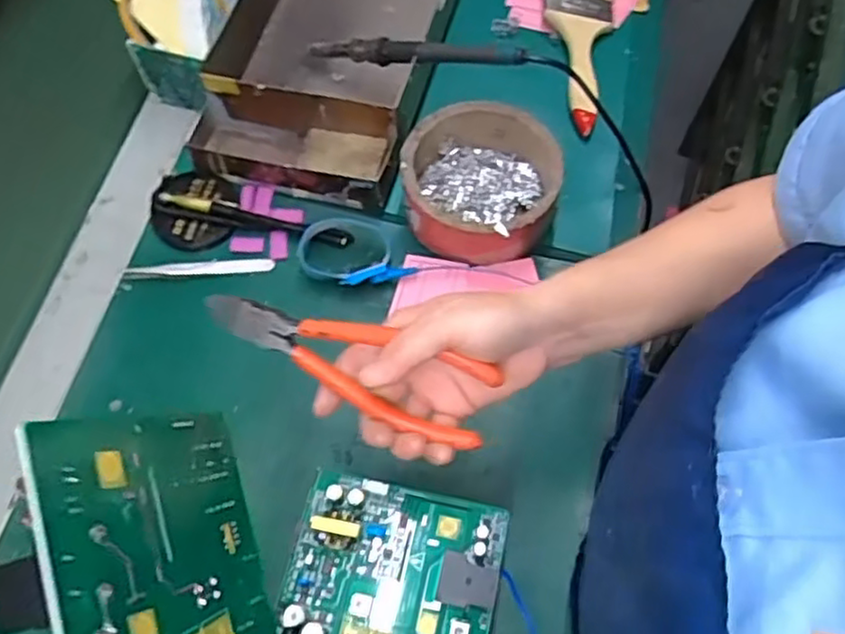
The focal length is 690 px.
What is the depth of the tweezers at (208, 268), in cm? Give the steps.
Edges: (122, 273), (274, 265)
Real size across the line of sight ≈ 11.9 cm
Size in the image = √((274 - 122)² + (273 - 265)²) = 152 px
Depth = focal length · real size / size in the image = 690 · 11.9 / 152 = 54.0 cm
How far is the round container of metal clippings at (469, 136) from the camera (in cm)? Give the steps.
Edges: (400, 173), (564, 173)
Real size across the line of sight ≈ 13.2 cm
Size in the image = 564 - 400 = 164 px
Depth = focal length · real size / size in the image = 690 · 13.2 / 164 = 55.5 cm
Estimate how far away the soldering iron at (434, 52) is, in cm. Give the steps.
Edges: (309, 52), (528, 53)
Real size across the line of sight ≈ 17.8 cm
Size in the image = √((528 - 309)² + (53 - 52)²) = 219 px
Depth = focal length · real size / size in the image = 690 · 17.8 / 219 = 56.1 cm
